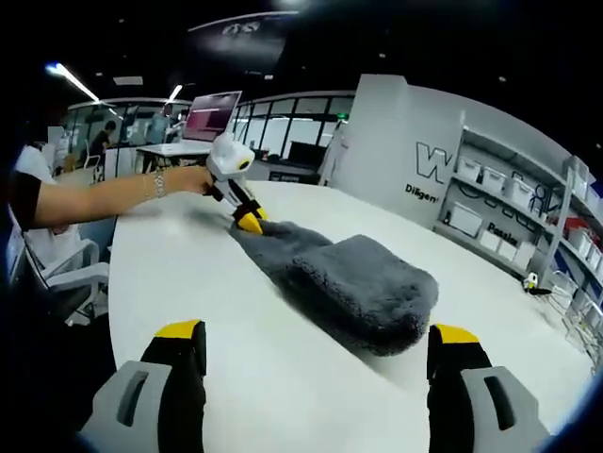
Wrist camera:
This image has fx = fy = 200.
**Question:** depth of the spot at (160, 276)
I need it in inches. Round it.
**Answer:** ~8 in

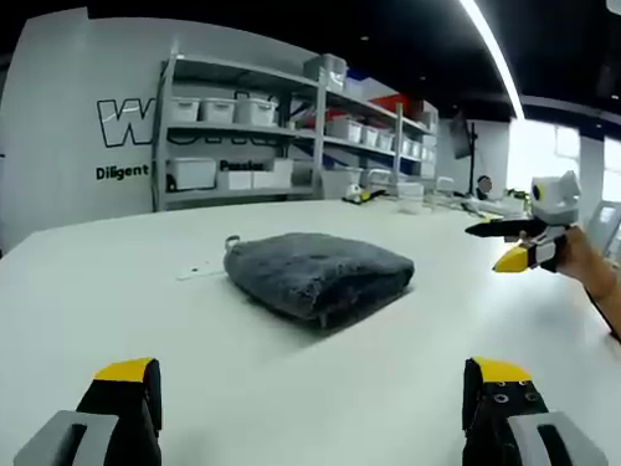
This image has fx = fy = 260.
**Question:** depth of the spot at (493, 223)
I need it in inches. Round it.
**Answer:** ~14 in

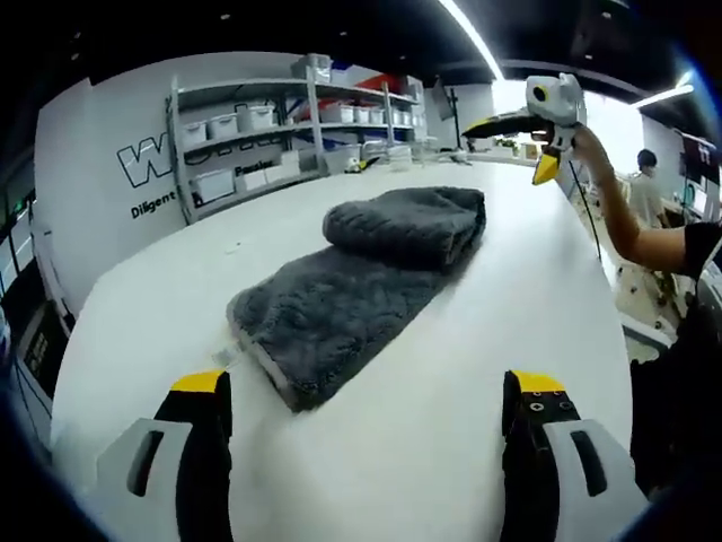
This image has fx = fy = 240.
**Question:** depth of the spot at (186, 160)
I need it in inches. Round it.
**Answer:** ~70 in

